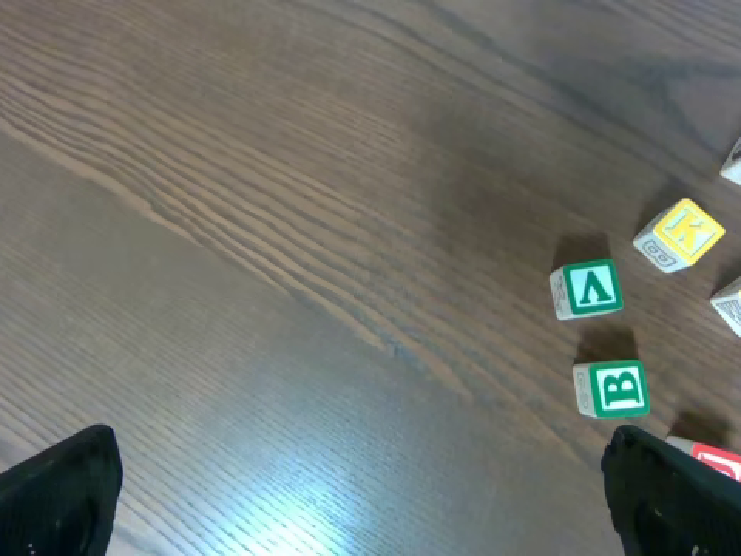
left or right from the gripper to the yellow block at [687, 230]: right
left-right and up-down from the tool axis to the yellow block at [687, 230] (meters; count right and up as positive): (0.194, -0.031)
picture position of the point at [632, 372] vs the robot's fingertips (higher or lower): higher
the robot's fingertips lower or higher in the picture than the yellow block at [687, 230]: lower
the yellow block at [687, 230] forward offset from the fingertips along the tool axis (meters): 0.205
